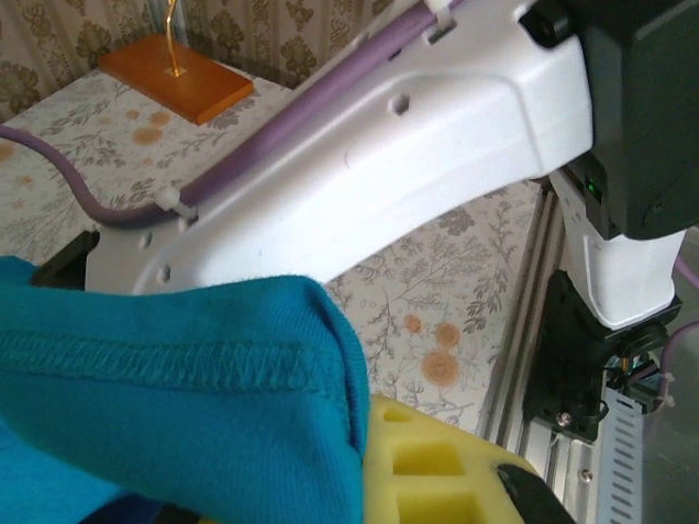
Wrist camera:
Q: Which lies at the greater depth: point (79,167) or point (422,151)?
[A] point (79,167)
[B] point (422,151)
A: A
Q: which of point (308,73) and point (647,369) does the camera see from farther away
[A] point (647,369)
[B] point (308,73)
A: B
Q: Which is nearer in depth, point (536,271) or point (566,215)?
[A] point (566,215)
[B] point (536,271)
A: A
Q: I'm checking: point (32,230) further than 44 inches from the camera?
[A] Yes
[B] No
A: B
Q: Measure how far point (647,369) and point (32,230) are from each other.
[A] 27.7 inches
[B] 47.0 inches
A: A
